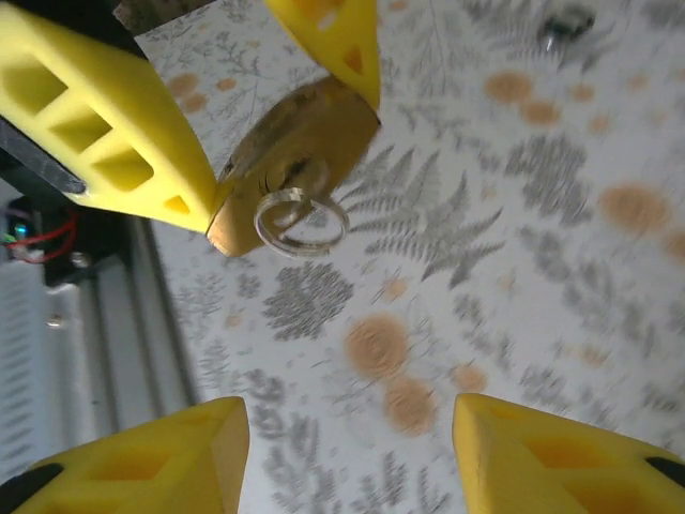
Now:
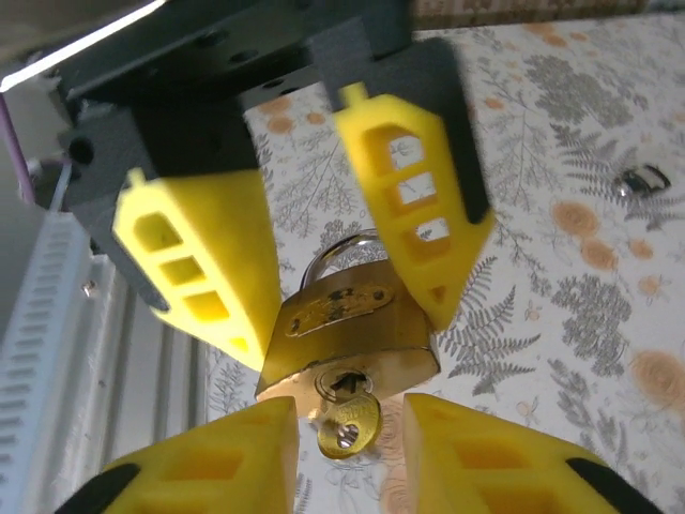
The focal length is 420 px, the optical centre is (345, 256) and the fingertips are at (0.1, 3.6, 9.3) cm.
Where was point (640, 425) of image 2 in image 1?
[621, 258]
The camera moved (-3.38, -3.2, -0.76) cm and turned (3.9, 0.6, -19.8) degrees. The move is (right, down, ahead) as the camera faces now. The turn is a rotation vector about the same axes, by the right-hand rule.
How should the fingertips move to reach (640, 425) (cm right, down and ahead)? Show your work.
Match in image 1: (621, 258)
Lens distortion: small
Without the rotation = (621, 258) rotated by (-3.9, -0.6, 19.8) degrees = (596, 379)
Parallax in y = 379 − 425 = -46 px
Pixels from centre = 379 − 256 = 123 px
Depth = (focal length × move down − pixels from centre × move ahead) / parallax = (420 × (-3.2) − 123 × (-0.76)) / (-46) = (-1344 − (-93.48)) / (-46) = -1250.52 / (-46) = 27.2 cm
Right of the camera ≈ 19.4 cm
Down from the camera ≈ 11.1 cm
Offset = (right, down, depth) − fingertips = (19.4, 11.1, 27.2) − (0.1, 3.6, 9.3) = (19.3, 7.5, 17.9) cm
Between the fingers? no
